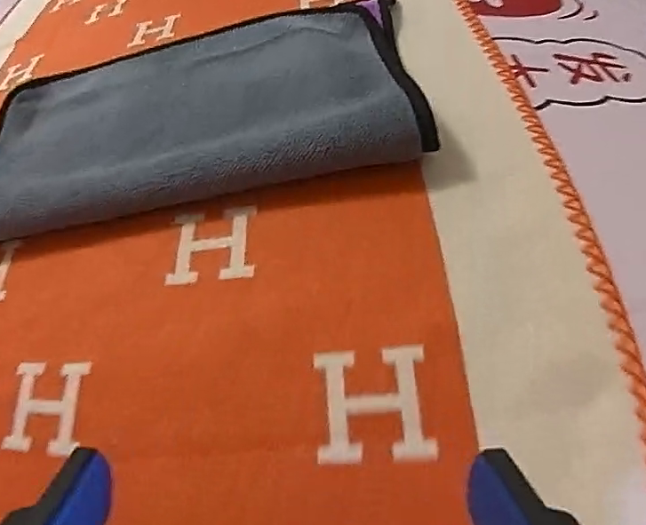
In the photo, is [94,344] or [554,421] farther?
[94,344]

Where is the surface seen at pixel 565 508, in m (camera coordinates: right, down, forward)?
(0.087, 0.084, 0.164)

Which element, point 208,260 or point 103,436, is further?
point 208,260

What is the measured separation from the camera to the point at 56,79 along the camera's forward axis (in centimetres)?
39.1

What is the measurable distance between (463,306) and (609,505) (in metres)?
0.101

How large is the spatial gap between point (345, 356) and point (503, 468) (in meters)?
0.118

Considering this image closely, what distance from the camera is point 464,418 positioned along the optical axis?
192 mm

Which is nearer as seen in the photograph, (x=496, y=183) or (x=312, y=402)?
(x=312, y=402)

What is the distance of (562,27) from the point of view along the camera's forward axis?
0.352 m

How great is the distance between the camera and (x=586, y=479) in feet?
0.554

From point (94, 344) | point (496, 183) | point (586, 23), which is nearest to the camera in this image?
point (94, 344)

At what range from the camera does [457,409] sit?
7.67 inches

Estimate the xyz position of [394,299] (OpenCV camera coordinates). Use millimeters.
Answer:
(31, 16, 229)

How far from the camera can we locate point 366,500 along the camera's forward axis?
0.179 m

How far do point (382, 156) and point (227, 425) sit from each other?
0.480 ft

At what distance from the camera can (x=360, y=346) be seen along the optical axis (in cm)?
21.8

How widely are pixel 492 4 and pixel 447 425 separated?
1.108 feet

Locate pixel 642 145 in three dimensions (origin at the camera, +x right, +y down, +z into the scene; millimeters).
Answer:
(182, -70, 267)

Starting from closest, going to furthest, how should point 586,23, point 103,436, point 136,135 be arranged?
point 103,436
point 136,135
point 586,23

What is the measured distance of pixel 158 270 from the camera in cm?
26.0

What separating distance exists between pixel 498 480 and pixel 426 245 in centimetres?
15.5

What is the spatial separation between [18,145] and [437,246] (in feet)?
0.968

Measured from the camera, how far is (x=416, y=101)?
0.851 feet
